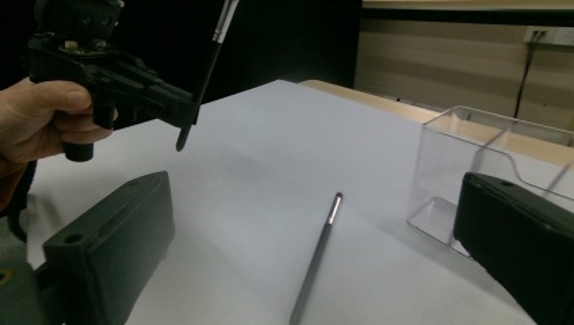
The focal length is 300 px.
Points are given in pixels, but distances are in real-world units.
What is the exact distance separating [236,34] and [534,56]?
1145 millimetres

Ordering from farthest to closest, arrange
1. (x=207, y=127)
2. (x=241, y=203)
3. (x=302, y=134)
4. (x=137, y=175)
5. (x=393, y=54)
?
1. (x=393, y=54)
2. (x=207, y=127)
3. (x=302, y=134)
4. (x=137, y=175)
5. (x=241, y=203)

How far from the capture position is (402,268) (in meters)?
0.236

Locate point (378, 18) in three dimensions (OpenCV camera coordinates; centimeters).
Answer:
(37.2, -58.1, 118.3)

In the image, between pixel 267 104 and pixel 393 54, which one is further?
pixel 393 54

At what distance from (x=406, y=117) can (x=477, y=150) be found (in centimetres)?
33.5

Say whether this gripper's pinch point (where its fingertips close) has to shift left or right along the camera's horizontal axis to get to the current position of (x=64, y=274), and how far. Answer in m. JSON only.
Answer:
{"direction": "left", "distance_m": 0.051}

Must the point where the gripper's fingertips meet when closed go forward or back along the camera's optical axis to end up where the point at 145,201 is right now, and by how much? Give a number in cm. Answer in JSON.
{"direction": "back", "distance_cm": 3.8}

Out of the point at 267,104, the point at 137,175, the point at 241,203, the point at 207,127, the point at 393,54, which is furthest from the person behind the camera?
the point at 393,54

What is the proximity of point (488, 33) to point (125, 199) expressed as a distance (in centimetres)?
154.3

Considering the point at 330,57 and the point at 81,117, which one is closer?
the point at 81,117

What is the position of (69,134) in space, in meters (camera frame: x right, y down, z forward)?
(-0.190, -0.024, 0.256)

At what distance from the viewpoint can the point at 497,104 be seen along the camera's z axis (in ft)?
4.260

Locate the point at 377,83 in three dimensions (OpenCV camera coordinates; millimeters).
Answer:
(530, -460, 1718)

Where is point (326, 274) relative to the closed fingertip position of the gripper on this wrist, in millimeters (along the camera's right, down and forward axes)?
(24, 84, 125)

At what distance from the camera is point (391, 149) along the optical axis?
389 mm

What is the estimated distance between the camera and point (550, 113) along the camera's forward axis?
118.1cm

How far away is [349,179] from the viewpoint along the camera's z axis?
1.120ft

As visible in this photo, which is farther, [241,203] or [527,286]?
[241,203]

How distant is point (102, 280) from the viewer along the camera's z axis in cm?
5.8

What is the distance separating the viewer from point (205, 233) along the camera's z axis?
28.6 centimetres

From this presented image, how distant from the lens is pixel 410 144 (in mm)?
399

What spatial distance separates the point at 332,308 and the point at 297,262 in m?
0.049

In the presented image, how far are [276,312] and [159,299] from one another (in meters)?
0.094

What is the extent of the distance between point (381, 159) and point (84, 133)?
32.1cm

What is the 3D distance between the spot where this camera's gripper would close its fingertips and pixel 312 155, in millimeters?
283

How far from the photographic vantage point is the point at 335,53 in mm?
1257
